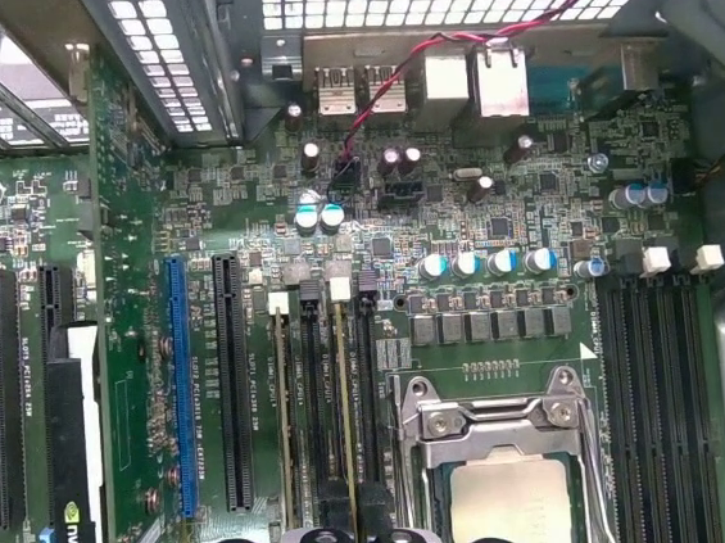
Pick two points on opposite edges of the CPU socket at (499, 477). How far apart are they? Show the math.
Real size ~ 7.7 cm
Edge pixels: (396, 484), (601, 472)
Apparent size = sqrt((601 - 396)**2 + (484 - 472)**2) = 205 px
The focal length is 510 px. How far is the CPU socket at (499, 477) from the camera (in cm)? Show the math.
Depth = focal length * real size / apparent size = 510 * 7.7 / 205 = 19.2 cm
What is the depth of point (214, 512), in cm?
18.3
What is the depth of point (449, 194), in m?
0.194
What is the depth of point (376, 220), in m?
0.192
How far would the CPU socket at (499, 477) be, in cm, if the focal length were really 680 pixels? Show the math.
Depth = focal length * real size / apparent size = 680 * 7.7 / 205 = 25.5 cm
